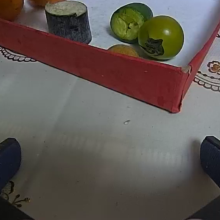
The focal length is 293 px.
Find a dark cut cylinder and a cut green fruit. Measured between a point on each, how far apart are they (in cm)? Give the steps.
Dark cut cylinder: pixel (69, 22), depth ≈ 21.8 cm
Cut green fruit: pixel (128, 22), depth ≈ 23.4 cm
Gap in the image plane ≈ 4.6 cm
Depth gap = 23.4 − 21.8 = 1.6 cm
Distance = √(gap in the image plane² + depth gap²) = √(4.6² + 1.6²) = 4.9 cm
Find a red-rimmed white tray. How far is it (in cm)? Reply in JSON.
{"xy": [113, 75], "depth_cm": 18.5}
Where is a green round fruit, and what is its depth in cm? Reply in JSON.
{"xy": [160, 37], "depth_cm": 20.3}
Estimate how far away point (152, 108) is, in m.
0.184
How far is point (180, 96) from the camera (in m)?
0.171
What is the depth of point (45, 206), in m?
0.128
